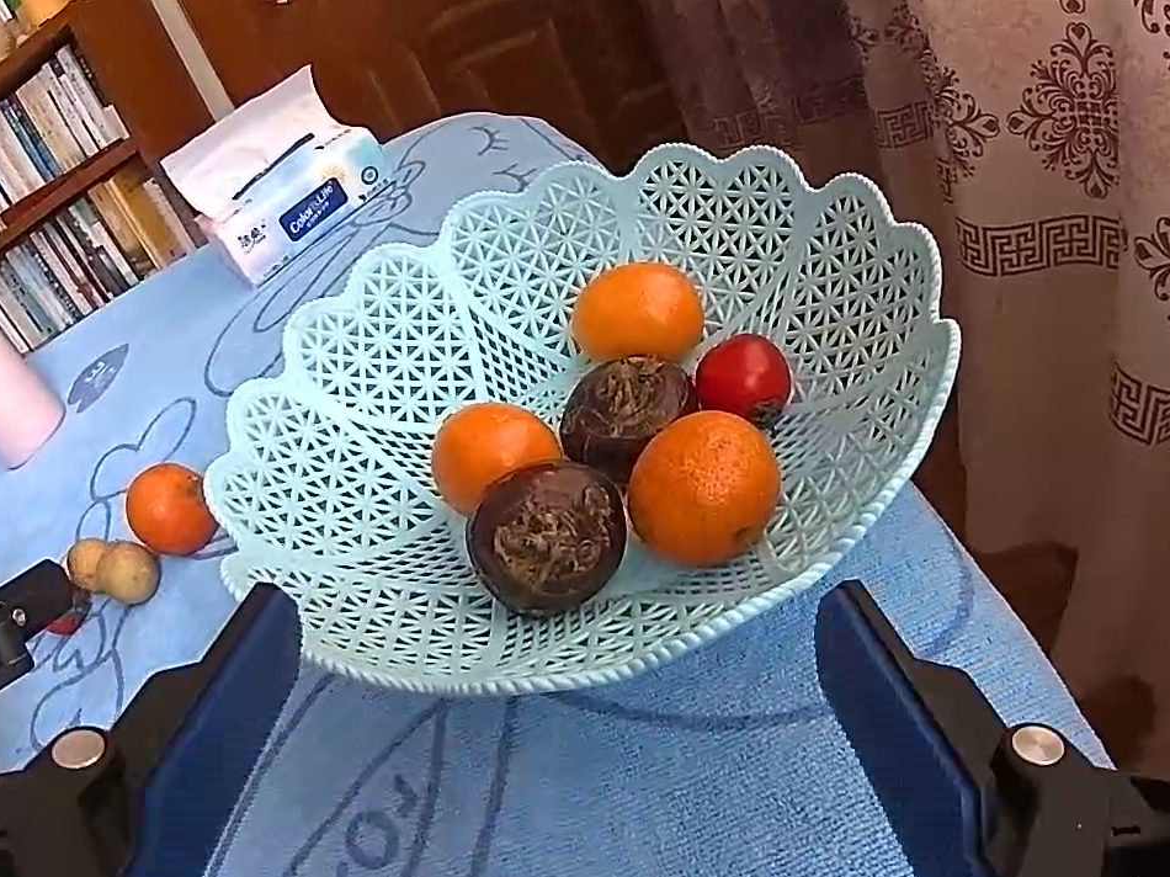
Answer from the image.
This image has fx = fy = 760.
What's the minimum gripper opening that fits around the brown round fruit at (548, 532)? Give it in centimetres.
3.9 cm
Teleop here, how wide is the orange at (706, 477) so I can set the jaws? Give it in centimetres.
3.5 cm
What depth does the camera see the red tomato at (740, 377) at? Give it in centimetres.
21.5 cm
